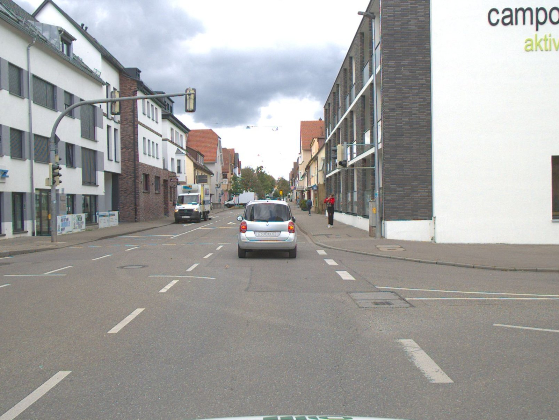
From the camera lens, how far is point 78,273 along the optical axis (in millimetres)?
12605

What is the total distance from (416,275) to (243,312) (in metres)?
5.55

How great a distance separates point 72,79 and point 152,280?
25027 mm

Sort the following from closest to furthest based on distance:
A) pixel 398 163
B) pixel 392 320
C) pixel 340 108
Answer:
pixel 392 320 → pixel 398 163 → pixel 340 108

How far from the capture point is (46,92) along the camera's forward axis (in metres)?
29.3

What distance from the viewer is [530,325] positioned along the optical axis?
6992 millimetres

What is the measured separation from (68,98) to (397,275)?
26161mm

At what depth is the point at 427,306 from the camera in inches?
328

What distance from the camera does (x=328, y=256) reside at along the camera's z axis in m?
16.5

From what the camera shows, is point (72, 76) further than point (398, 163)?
Yes

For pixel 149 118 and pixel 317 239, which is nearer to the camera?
pixel 317 239

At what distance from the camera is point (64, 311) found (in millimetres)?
8018

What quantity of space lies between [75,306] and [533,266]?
11.1 m

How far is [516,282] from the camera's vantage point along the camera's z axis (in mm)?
10982

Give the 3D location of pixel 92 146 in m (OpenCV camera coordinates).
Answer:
(-11.87, -3.87, 35.78)

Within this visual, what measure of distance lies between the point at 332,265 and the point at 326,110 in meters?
37.6

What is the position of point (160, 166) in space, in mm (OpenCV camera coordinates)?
(-10689, -3692, 50648)

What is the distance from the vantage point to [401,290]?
384 inches

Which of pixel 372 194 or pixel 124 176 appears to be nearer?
pixel 372 194

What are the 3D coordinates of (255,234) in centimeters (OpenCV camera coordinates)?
(-64, 62, 1497)

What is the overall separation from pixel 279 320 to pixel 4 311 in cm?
410

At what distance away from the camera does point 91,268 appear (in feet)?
44.1

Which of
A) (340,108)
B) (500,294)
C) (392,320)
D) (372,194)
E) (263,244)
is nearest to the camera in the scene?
(392,320)
